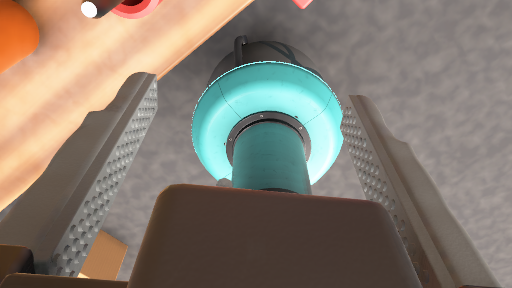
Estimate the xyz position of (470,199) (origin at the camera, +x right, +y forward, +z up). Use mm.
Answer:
(820, 1474, -212)

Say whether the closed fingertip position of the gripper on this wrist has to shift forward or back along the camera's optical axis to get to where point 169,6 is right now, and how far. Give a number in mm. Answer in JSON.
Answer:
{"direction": "forward", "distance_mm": 215}

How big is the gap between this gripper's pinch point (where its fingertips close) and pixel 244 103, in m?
0.66

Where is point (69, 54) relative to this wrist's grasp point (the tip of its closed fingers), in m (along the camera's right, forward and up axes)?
(-0.196, 0.241, 0.077)

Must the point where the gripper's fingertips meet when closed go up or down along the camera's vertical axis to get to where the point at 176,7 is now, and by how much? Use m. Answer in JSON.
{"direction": "up", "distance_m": 0.117}

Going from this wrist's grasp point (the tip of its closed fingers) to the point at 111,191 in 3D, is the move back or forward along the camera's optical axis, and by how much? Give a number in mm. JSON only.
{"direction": "back", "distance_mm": 56}

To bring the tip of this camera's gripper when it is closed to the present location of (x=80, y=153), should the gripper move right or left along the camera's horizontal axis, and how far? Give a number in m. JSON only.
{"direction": "left", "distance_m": 0.046}

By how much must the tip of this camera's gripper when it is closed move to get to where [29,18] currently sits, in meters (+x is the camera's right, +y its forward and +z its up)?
(-0.221, 0.211, 0.105)

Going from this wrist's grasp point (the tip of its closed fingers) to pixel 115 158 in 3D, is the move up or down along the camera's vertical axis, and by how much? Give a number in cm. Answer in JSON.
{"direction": "down", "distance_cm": 2.3}

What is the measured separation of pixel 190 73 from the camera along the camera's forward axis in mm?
1203

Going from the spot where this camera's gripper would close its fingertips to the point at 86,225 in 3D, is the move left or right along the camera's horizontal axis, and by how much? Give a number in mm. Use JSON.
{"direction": "left", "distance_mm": 40}

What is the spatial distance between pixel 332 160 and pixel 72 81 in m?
0.63

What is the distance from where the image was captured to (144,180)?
1425 millimetres

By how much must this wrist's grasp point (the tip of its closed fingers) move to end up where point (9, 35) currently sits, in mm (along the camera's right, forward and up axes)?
(-220, 178, 79)

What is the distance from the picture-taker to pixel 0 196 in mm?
512

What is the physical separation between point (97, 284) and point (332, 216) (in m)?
0.04

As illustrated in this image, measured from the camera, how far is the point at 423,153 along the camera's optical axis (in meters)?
1.36

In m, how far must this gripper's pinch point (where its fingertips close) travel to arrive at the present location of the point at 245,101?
0.65

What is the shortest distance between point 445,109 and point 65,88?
1.19 m

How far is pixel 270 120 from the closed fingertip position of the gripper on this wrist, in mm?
653
